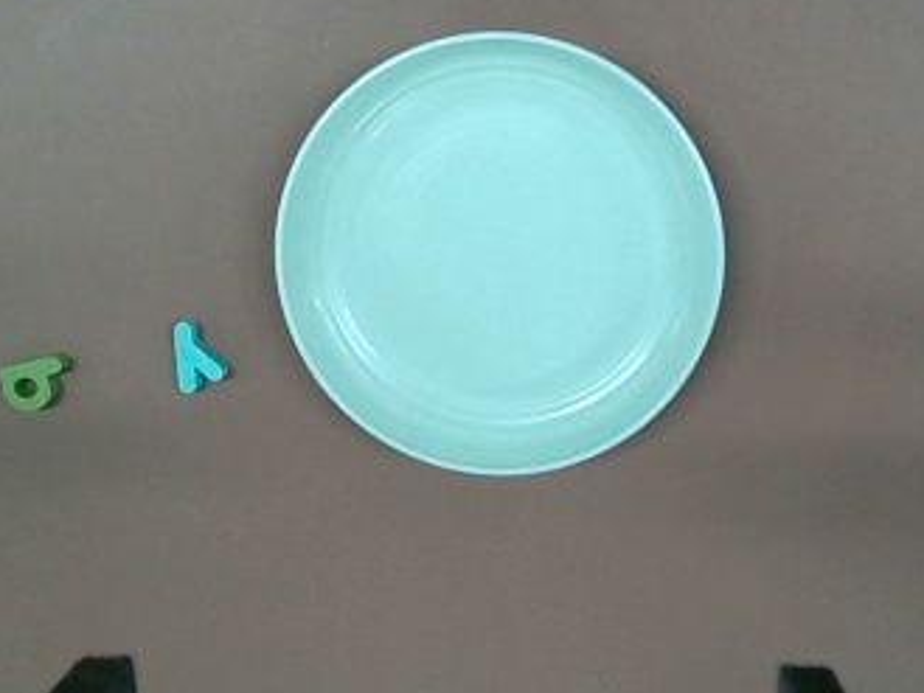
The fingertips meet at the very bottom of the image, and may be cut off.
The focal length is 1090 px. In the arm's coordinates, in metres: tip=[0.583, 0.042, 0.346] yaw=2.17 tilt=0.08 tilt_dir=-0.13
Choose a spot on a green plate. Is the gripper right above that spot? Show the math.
Green plate: at (498, 256)
Going straight down, the gripper lands at: (548, 290)
Offset right in the image ≈ -0.023 m
Offset up in the image ≈ 0.016 m
Image right, in the arm's axes = (cos(yaw), sin(yaw)) = (cos(2.17), sin(2.17)) = (-0.564, 0.826)
Image up, in the arm's axes = (-sin(yaw), cos(yaw)) = (-0.826, -0.564)
Move = offset right × image right + offset up × image up = -0.023 × (-0.564, 0.826) + 0.016 × (-0.826, -0.564) = (0.000, -0.028) m
Goal = tip + move = (0.583, 0.042) + (0.000, -0.028) = (0.583, 0.014) m
Length of the move = √(0.000² + (-0.028)²) = 0.028 m
Lined up (within 0.02 m)? 0.028 ≥ 0.02, so no
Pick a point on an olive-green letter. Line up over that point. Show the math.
Olive-green letter: at (35, 380)
Going straight down, the gripper lands at: (548, 290)
Offset right in the image ≈ -0.248 m
Offset up in the image ≈ -0.042 m
Image right, in the arm's axes = (cos(yaw), sin(yaw)) = (cos(2.17), sin(2.17)) = (-0.564, 0.826)
Image up, in the arm's axes = (-sin(yaw), cos(yaw)) = (-0.826, -0.564)
Move = offset right × image right + offset up × image up = -0.248 × (-0.564, 0.826) + (-0.042) × (-0.826, -0.564) = (0.175, -0.181) m
Goal = tip + move = (0.583, 0.042) + (0.175, -0.181) = (0.758, -0.139) m
Length of the move = √(0.175² + (-0.181)²) = 0.252 m
Already lined up (within 0.02 m)? 0.252 ≥ 0.02, so no
